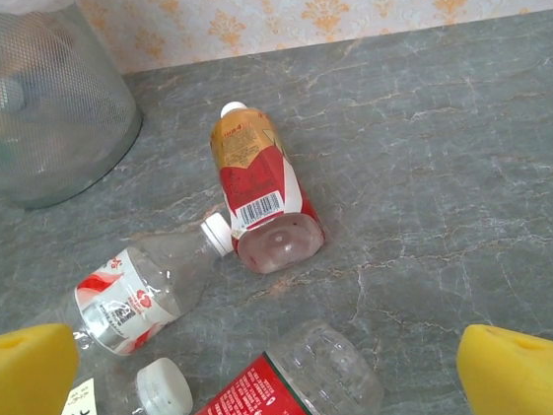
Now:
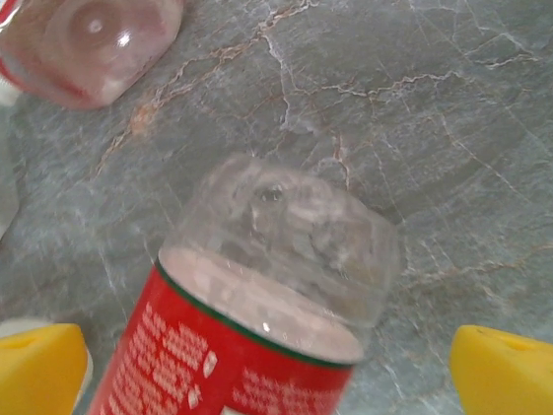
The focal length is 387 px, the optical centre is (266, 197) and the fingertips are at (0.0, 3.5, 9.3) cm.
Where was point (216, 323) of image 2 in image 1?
[281, 384]
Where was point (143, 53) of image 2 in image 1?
[293, 257]
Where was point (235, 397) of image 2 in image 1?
out of view
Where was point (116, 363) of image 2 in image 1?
[225, 389]
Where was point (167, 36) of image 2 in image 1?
[308, 253]
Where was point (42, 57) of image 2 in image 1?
[252, 244]
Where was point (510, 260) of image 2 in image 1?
out of view
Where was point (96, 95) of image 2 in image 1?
[261, 267]
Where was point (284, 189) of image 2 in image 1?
[334, 340]
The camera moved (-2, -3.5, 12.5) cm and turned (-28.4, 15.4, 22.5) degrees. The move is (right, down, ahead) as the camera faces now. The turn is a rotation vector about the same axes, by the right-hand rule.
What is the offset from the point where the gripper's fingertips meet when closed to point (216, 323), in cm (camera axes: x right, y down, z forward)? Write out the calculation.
Same point in image 1: (281, 384)
Lens distortion: small
Corrected for the turn = (281, 384) rotated by (28.4, -15.4, -22.5) degrees = (209, 185)
Disparity in y = 185 − 323 = -138 px
Pixels from centre = 185 − 197 = -12 px
Depth = (focal length × move down − pixels from centre × move ahead) / disparity = (387 × (-3.5) − (-12) × 12.5) / (-138) = (-1354.5 − (-150)) / (-138) = -1204.5 / (-138) = 8.7 cm
Right of the camera = (x − centre x) × depth / focal length = (216 − 266) × 8.7 / 387 = -1.1 cm
Down from the camera = (y − centre y) × depth / focal length = (323 − 197) × 8.7 / 387 = 2.8 cm
Offset = (right, down, depth) − fingertips = (-1.1, 2.8, 8.7) − (0.0, 3.5, 9.3) = (-1.1, -0.7, -0.6) cm
Between the fingers? yes
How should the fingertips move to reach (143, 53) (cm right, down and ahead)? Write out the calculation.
Same point in image 1: (293, 257)
Lens distortion: small
Corrected for the turn = (293, 257) rotated by (28.4, -15.4, -22.5) degrees = (170, 68)
Disparity in x = 170 − 143 = 27 px
Pixels from centre = 170 − 266 = -96 px
Depth = (focal length × move right − pixels from centre × move ahead) / disparity = (387 × (-2) − (-96) × 12.5) / 27 = (-774 − (-1200)) / 27 = 426 / 27 = 15.8 cm
Right of the camera = (x − centre x) × depth / focal length = (143 − 266) × 15.8 / 387 = -5.0 cm
Down from the camera = (y − centre y) × depth / focal length = (53 − 197) × 15.8 / 387 = -5.9 cm
Offset = (right, down, depth) − fingertips = (-5.0, -5.9, 15.8) − (0.0, 3.5, 9.3) = (-5.0, -9.4, 6.5) cm
Between the fingers? no
